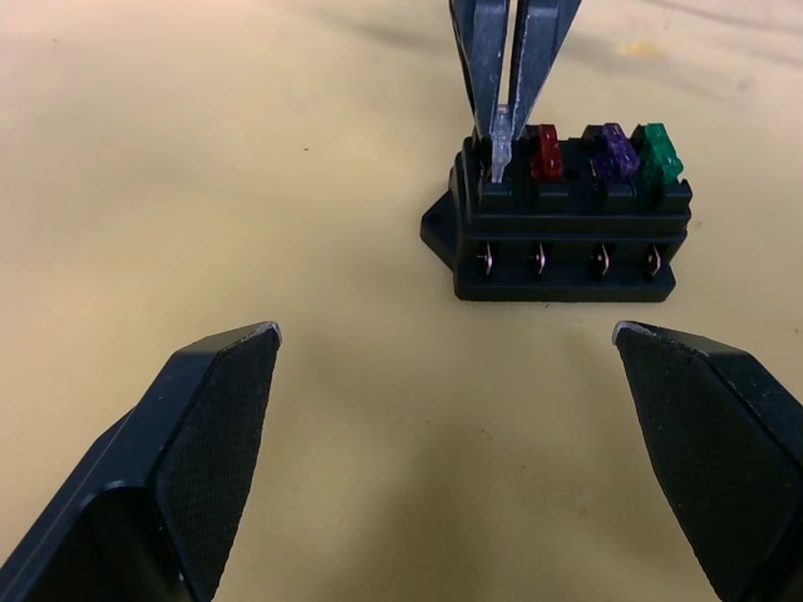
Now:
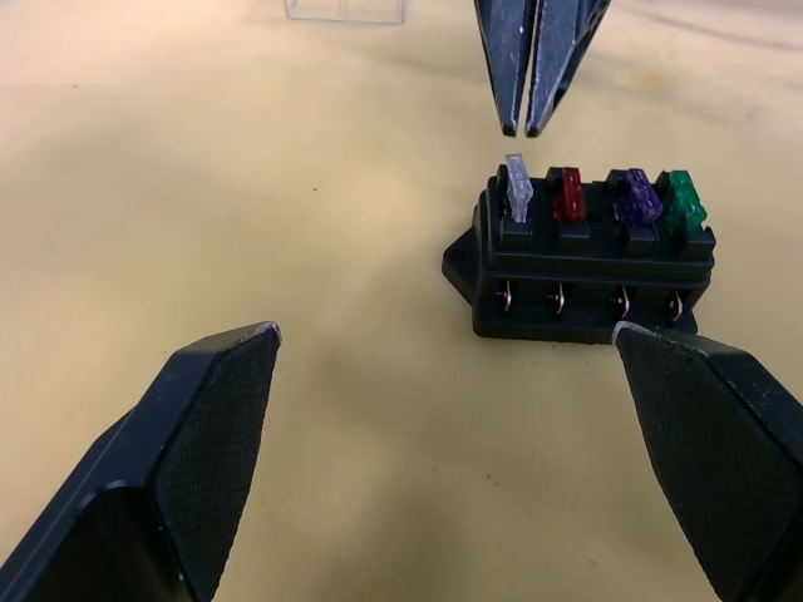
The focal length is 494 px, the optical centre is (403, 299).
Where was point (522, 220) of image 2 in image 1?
[498, 180]
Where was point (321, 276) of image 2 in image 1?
[299, 240]
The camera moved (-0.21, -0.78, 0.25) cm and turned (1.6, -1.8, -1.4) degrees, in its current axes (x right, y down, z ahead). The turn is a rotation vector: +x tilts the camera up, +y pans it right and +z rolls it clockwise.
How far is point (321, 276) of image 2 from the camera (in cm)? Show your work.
In image 1: (299, 240)
Lens distortion: small
Corrected for the turn = (299, 240) rotated by (-1.6, 1.8, 1.4) degrees = (317, 252)
Parallax in y = 252 - 276 = -24 px
Pixels from centre = 252 - 299 = -47 px
Depth = (focal length * move down - pixels from centre * move ahead) / parallax = (494 * (-0.78) - (-47) * 0.25) / (-24) = (-385.32 - (-11.75)) / (-24) = -373.57 / (-24) = 15.6 cm
